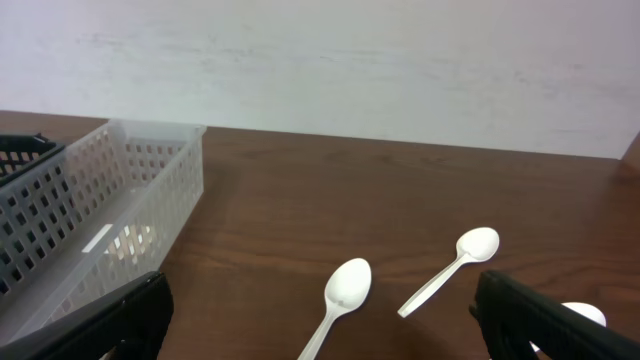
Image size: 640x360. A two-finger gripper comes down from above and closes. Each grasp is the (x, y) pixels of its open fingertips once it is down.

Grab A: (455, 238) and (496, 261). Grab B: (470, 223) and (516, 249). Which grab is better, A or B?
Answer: A

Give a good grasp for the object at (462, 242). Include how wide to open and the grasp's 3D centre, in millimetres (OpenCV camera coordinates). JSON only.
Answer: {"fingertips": [[454, 234], [500, 263]], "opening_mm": 56, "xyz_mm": [177, 77, 358]}

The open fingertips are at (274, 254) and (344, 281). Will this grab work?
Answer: No

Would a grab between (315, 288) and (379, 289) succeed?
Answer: Yes

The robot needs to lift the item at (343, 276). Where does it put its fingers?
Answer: [[320, 277], [378, 300]]

